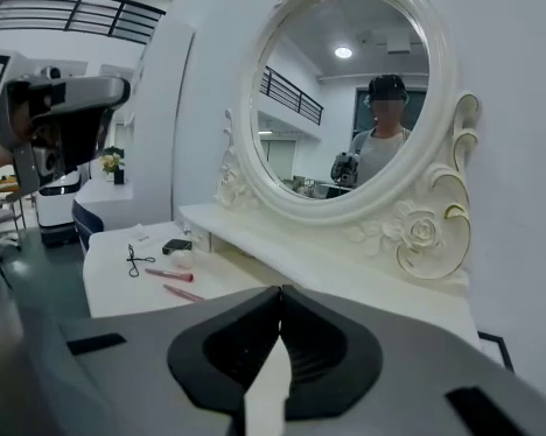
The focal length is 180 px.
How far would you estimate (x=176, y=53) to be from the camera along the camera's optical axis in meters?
0.76

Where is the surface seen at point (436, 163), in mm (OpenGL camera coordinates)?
(249, 78, -197)

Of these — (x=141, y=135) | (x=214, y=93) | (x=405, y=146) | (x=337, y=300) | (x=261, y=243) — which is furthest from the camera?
(x=141, y=135)

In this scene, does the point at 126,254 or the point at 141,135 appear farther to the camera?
the point at 141,135

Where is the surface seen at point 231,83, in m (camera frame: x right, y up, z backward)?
(-0.163, 0.495, -0.542)

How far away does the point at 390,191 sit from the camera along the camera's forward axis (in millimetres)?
252

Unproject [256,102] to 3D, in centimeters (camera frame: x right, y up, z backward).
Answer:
(-5.7, 35.2, -47.2)

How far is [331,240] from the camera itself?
1.148 feet

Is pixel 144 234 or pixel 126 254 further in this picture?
pixel 144 234

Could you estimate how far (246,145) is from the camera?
0.47 meters

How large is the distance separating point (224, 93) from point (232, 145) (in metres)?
0.28

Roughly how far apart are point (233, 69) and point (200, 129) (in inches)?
12.86

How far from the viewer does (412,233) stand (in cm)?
22.9

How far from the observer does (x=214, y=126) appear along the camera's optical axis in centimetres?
65.4

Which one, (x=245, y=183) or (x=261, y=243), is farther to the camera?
(x=245, y=183)

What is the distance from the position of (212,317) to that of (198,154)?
837 mm

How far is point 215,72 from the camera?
61.3 cm

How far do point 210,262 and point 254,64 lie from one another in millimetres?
586

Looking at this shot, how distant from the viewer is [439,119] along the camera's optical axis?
6.97 inches

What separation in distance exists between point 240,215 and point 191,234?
0.512ft

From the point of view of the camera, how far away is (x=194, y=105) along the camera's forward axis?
0.77 metres

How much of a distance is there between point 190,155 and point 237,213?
1.725 feet

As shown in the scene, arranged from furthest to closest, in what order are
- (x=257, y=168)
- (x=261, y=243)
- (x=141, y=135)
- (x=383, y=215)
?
(x=141, y=135), (x=257, y=168), (x=261, y=243), (x=383, y=215)
